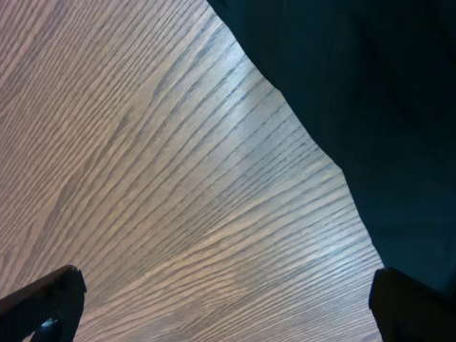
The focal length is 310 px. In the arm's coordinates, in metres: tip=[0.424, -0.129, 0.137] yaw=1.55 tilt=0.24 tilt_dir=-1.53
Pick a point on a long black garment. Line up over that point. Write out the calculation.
Long black garment: pixel (402, 75)
Going straight down, the gripper lands at: (276, 135)
Error right in the picture ≈ 0.067 m
Error up in the picture ≈ 0.047 m
Picture right, in the arm's axes = (cos(yaw), sin(yaw)) = (cos(1.55), sin(1.55)) = (0.021, 1.000)
Picture up, in the arm's axes = (-sin(yaw), cos(yaw)) = (-1.000, 0.021)
Move = error right * picture right + error up * picture up = 0.067 * (0.021, 1.000) + 0.047 * (-1.000, 0.021) = (-0.046, 0.068) m
New position = tip + move = (0.424, -0.129) + (-0.046, 0.068) = (0.378, -0.061) m
Distance to move = sqrt((-0.046)^2 + 0.068^2) = 0.082 m
Lined up before moving (within 0.02 m)? 0.082 >= 0.02, so no
